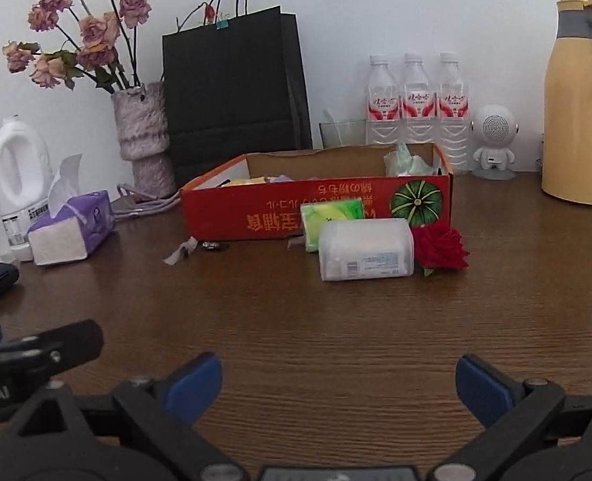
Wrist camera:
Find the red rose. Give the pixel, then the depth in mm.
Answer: (440, 248), 338 mm
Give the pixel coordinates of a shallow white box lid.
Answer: I don't see the shallow white box lid anywhere in the frame.
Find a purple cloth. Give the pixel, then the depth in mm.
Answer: I can't answer that: there isn't a purple cloth in the photo.
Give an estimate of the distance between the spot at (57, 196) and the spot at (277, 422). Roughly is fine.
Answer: It comes to 477 mm.
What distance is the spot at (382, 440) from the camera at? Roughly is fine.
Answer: The spot at (382, 440) sits about 188 mm away.
